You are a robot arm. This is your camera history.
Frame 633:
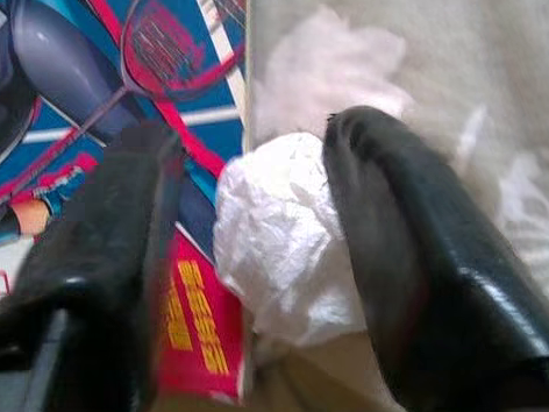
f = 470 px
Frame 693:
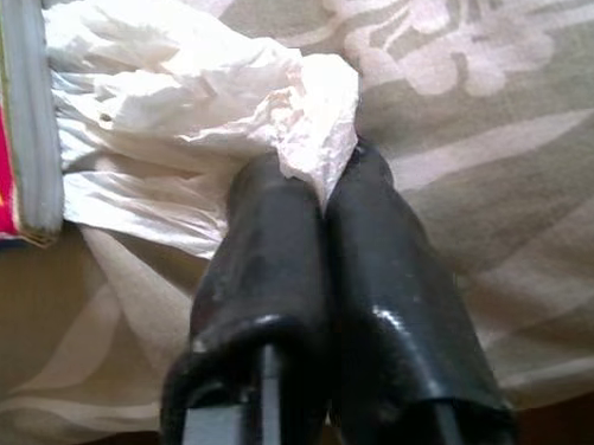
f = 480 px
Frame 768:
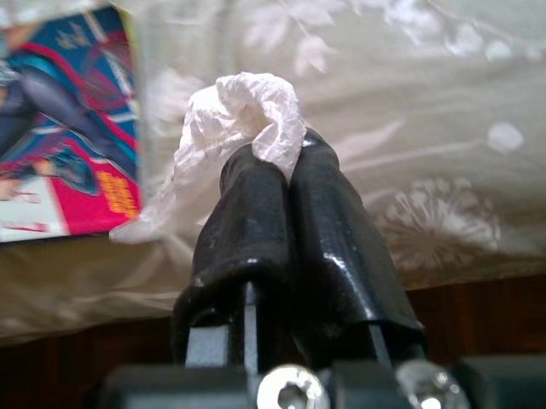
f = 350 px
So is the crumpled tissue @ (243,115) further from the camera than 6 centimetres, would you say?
yes

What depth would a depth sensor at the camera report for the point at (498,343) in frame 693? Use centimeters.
9.6 centimetres

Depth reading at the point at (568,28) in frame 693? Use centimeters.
8.1 centimetres

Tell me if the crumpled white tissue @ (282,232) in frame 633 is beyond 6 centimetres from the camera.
yes

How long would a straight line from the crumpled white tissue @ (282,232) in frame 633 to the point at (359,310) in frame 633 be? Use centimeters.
2.2 centimetres

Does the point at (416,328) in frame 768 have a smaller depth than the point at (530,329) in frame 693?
yes

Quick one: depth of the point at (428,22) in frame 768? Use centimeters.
25.0 centimetres

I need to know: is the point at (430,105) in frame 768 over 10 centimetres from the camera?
yes

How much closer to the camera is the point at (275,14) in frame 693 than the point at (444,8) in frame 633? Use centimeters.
2.5 centimetres

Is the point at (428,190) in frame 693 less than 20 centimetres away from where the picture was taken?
yes

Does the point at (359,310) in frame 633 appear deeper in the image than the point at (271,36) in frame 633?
no

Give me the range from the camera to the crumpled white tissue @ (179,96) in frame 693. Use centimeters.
9.7 centimetres

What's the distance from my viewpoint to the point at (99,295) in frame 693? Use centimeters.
10.5 centimetres

